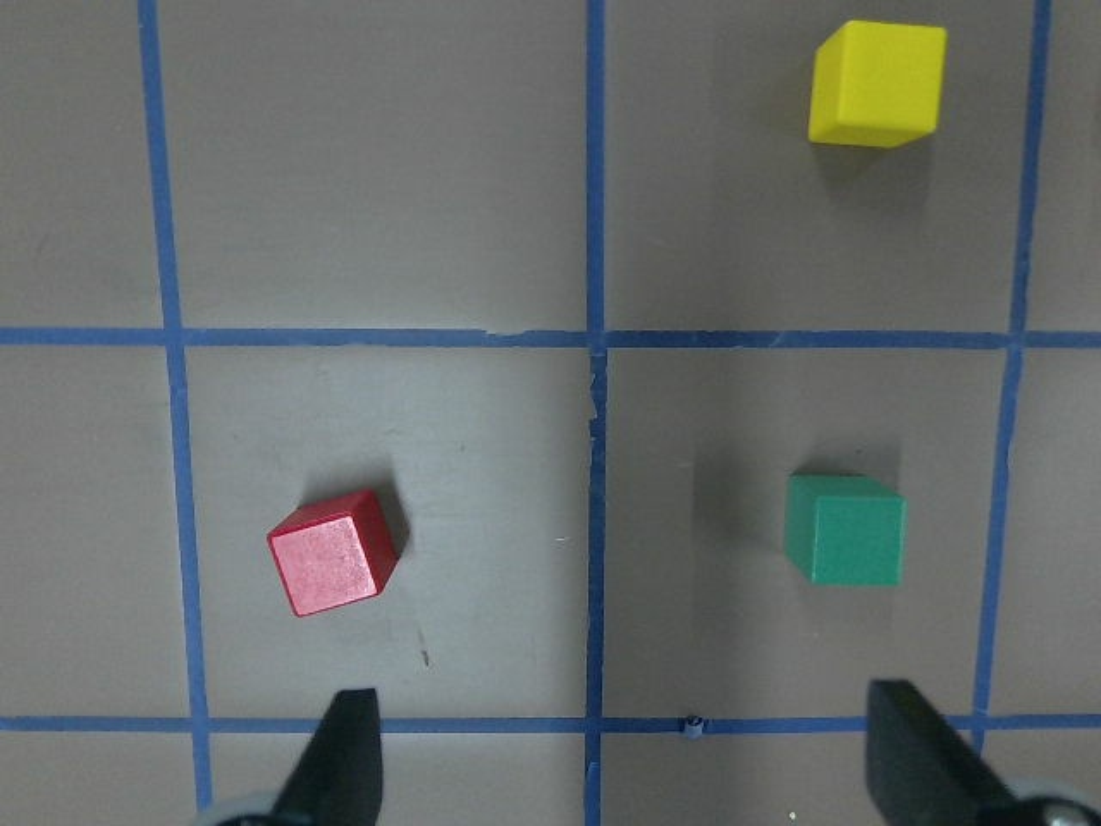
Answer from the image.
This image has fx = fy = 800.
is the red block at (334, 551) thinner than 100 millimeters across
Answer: yes
